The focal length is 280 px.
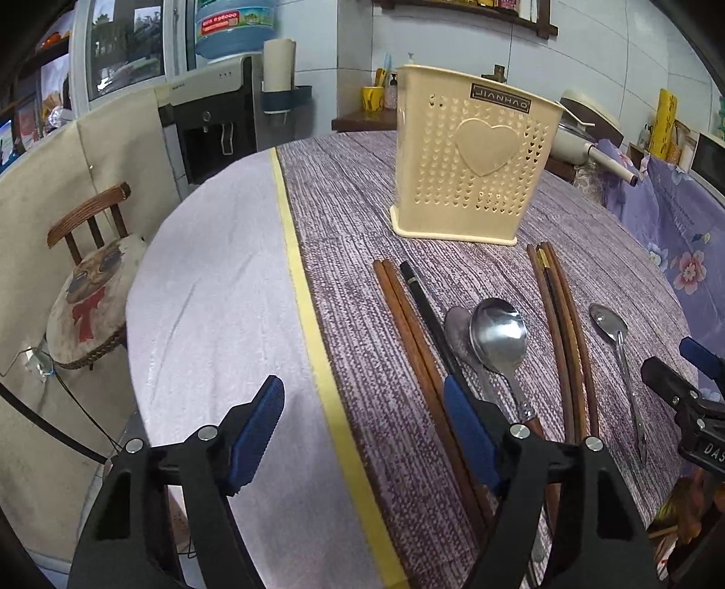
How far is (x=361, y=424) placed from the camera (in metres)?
0.134

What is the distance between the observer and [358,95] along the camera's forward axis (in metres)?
0.857

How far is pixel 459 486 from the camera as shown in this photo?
0.110 meters

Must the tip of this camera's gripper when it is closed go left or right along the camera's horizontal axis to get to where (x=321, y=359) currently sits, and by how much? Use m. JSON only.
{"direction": "left", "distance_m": 0.025}

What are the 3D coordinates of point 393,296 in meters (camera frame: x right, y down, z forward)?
(0.021, -0.005, 0.194)

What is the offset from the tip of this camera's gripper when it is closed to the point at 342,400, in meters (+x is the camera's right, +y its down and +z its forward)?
(-0.011, 0.017, 0.013)

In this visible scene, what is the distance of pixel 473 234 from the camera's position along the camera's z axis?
0.816 feet

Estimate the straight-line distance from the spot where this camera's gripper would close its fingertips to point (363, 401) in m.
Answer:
0.021

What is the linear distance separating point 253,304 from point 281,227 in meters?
0.103

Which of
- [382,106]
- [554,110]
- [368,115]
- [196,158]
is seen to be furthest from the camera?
[382,106]

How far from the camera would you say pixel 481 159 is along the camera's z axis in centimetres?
18.8

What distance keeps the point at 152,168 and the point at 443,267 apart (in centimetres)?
93.0

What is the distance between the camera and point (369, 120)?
0.732 meters

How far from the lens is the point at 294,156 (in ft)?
1.380

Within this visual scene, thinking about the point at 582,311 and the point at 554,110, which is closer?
the point at 554,110

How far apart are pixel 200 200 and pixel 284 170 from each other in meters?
0.129

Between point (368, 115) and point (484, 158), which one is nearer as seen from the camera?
point (484, 158)

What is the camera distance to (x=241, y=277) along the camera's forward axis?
206 mm

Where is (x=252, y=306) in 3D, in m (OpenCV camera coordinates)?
(-0.079, 0.002, 0.186)

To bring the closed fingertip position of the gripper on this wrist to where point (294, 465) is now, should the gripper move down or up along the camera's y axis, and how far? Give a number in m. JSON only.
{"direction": "down", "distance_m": 0.044}

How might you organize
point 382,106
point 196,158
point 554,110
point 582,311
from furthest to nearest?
point 382,106
point 196,158
point 582,311
point 554,110

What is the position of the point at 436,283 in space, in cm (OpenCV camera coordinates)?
(5.6, -1.6, 20.8)

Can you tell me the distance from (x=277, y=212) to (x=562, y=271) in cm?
30.2

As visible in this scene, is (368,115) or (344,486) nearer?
(344,486)

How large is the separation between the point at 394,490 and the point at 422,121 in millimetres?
232

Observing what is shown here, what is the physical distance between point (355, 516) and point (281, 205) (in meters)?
0.296

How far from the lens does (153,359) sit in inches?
5.91
